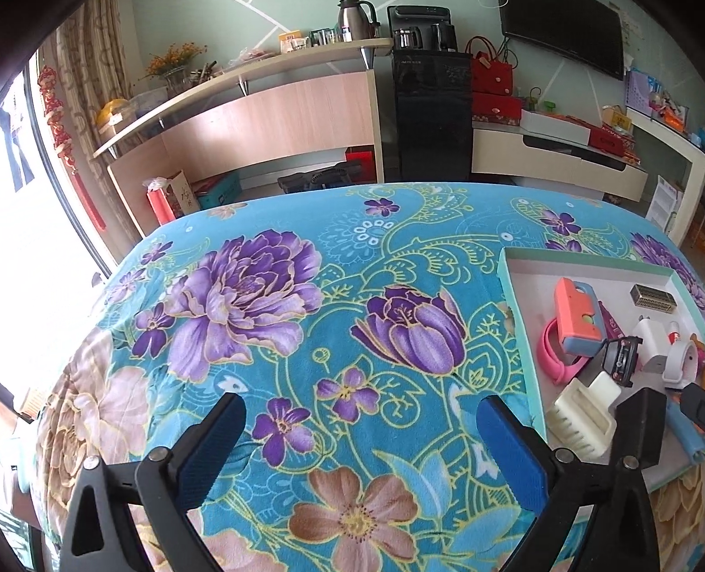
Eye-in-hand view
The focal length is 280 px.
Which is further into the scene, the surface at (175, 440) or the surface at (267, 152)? the surface at (267, 152)
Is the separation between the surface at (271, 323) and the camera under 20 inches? yes
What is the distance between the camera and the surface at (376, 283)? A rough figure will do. roughly 10 inches
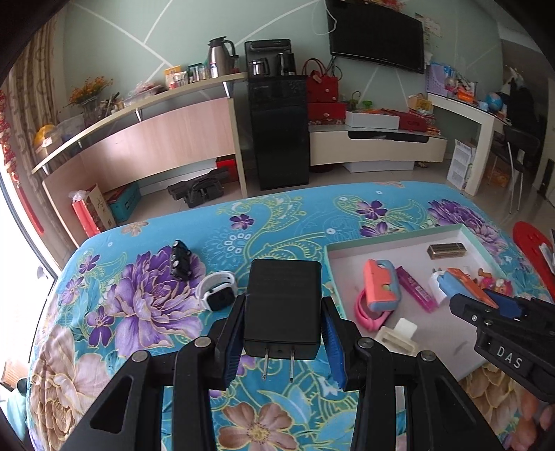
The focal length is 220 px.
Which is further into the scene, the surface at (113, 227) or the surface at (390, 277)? the surface at (113, 227)
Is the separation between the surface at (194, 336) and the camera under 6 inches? no
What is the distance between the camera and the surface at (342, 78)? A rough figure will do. roughly 52 inches
